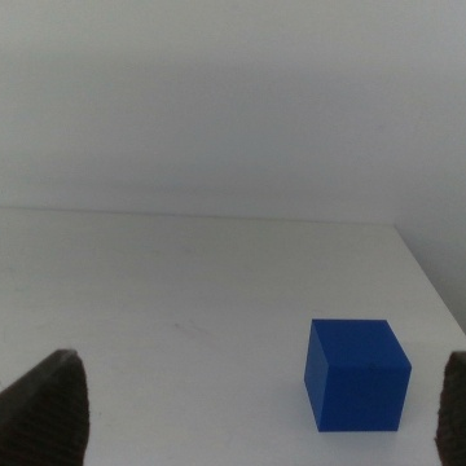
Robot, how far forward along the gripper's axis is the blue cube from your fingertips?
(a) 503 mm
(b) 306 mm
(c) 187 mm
c

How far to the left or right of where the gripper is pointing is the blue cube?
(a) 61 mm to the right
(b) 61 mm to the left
a

